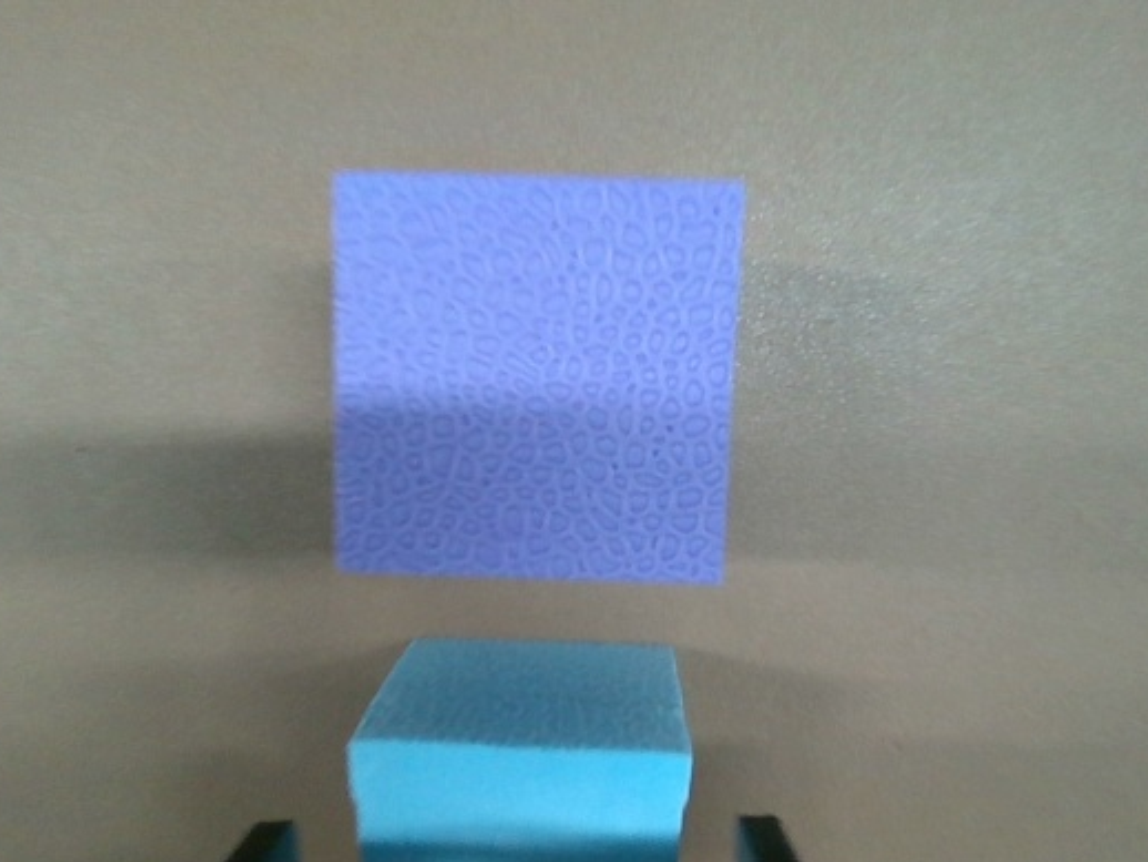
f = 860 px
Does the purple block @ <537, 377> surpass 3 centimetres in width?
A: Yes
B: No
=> A
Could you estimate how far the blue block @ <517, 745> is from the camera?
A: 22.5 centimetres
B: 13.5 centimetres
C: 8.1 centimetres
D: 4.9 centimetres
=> B
